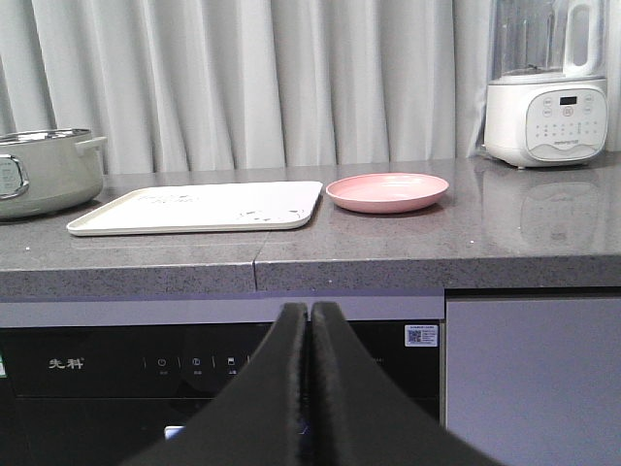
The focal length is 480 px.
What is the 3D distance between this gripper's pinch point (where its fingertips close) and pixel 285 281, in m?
0.47

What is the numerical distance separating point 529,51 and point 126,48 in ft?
3.00

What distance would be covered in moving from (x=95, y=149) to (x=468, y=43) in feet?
2.72

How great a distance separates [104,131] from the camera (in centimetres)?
125.8

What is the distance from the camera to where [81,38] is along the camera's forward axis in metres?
1.19

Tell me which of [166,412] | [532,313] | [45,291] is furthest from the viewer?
[166,412]

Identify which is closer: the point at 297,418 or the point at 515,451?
the point at 297,418

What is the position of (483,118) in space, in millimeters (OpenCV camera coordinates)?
(405, -231, 1119)

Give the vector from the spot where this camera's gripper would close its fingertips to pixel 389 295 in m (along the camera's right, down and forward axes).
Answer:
(0.099, 0.065, 0.469)

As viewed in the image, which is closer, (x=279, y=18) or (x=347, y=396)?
(x=347, y=396)

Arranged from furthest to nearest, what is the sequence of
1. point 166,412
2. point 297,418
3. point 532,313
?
point 166,412 → point 532,313 → point 297,418

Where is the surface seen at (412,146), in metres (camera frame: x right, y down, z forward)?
(0.252, -0.176, 1.170)

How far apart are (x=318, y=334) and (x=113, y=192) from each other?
1032 millimetres

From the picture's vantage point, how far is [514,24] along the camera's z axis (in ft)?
3.28

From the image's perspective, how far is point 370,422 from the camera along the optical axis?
69 millimetres

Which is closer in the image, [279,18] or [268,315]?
[268,315]

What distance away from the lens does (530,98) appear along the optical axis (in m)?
0.91

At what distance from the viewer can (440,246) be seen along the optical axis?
1.945ft

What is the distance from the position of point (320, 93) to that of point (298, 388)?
1.10m

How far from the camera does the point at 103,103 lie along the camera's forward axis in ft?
4.02

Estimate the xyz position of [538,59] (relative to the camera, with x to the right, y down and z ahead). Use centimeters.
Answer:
(46.9, -32.6, 99.0)

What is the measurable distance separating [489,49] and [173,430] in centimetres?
97.1

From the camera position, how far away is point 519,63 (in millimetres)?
1018

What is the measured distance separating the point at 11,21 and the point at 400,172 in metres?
1.00

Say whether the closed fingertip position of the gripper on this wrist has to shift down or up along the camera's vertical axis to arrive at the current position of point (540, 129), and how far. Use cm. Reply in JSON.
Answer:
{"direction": "up", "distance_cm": 19.9}

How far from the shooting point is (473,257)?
55.3 cm

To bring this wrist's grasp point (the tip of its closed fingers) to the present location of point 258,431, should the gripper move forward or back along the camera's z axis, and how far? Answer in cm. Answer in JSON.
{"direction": "back", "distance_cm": 5.5}
